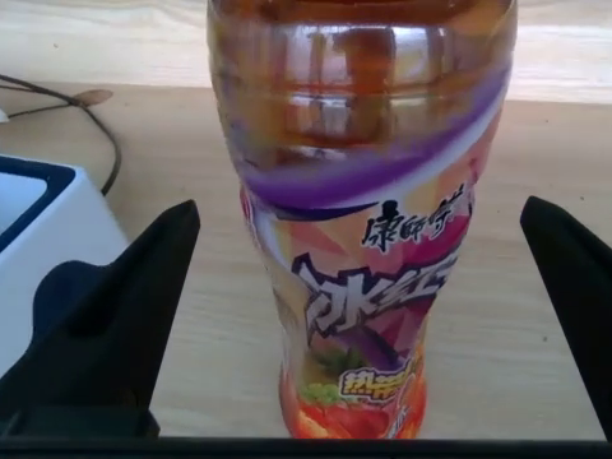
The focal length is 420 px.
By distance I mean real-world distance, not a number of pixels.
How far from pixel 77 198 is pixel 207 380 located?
0.12m

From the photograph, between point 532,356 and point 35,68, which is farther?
point 35,68

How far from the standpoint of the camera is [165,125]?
0.44 meters

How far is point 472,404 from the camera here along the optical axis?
198mm

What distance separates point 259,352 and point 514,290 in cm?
15.3

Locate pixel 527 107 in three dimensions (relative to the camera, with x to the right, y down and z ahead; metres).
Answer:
(0.217, -0.120, 0.400)

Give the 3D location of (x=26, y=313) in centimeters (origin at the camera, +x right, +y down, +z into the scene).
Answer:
(-14.0, 4.2, 22.0)

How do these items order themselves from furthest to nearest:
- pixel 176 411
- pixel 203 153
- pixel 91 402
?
pixel 203 153 → pixel 176 411 → pixel 91 402

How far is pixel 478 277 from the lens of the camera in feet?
0.83

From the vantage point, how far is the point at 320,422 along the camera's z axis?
14.5 centimetres

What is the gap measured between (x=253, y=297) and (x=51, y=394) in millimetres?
196

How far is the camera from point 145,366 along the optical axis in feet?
0.29

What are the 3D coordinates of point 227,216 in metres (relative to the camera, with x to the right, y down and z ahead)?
(-0.058, -0.010, 0.319)

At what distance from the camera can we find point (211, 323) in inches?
9.77

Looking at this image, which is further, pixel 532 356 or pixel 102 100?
pixel 102 100

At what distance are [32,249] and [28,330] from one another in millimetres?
42

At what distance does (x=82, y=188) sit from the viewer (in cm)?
24.1

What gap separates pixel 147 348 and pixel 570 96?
0.45 metres

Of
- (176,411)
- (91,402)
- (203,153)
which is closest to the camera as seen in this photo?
(91,402)

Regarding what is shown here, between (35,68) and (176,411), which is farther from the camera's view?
(35,68)

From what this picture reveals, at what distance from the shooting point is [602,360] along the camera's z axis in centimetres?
8.2

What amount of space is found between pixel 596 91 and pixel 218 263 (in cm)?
38.7

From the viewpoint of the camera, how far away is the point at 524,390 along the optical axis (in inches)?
7.90
